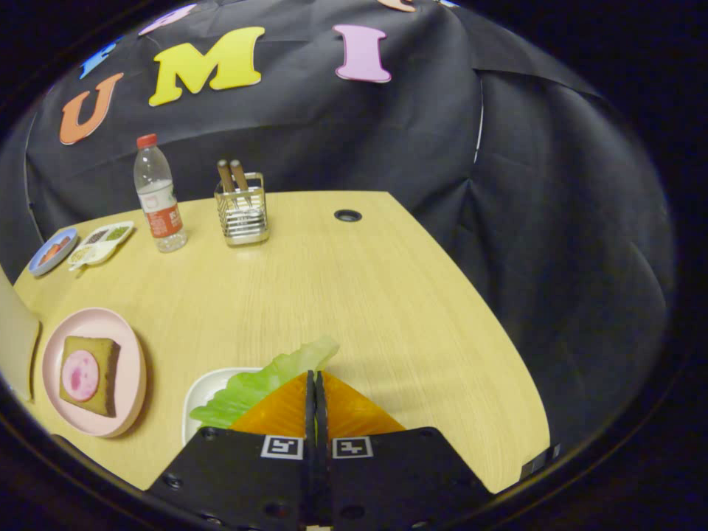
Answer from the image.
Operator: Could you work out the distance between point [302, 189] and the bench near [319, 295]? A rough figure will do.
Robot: 511 millimetres
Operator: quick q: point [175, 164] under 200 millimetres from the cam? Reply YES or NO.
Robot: NO
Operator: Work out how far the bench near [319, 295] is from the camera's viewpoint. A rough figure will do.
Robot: 292 millimetres
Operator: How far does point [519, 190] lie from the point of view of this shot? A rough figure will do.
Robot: 515 millimetres
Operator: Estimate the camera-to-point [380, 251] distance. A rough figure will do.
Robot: 394 millimetres
